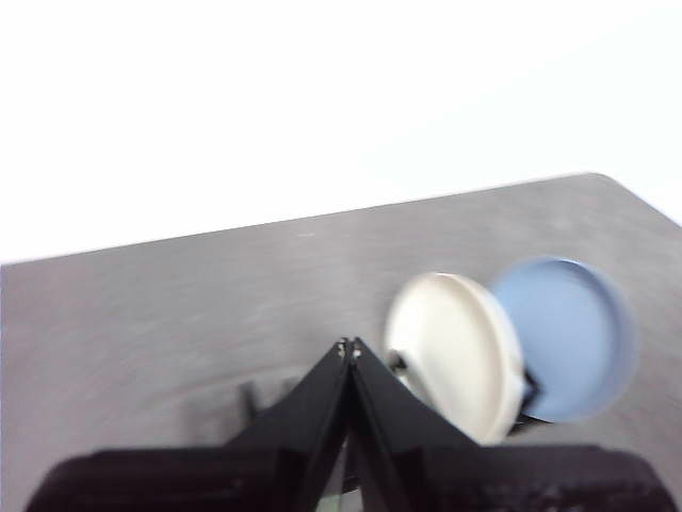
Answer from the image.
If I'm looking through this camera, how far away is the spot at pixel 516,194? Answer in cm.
103.0 cm
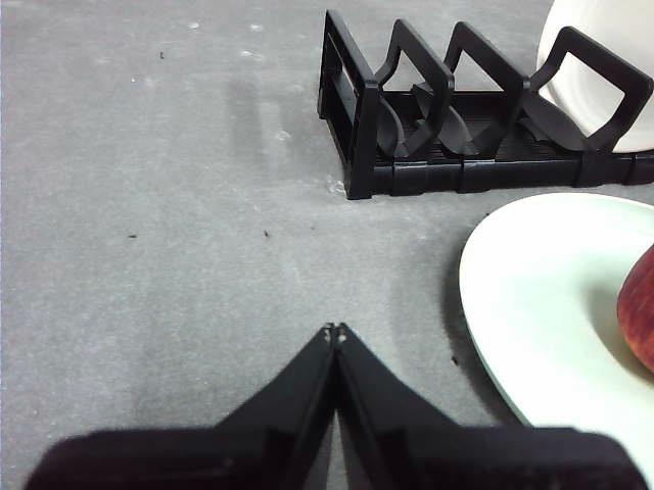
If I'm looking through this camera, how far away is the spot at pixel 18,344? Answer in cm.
20.4 cm
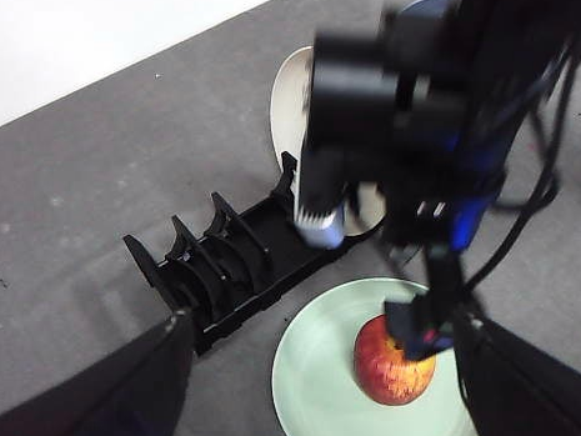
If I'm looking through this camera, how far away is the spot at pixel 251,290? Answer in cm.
58.8 cm
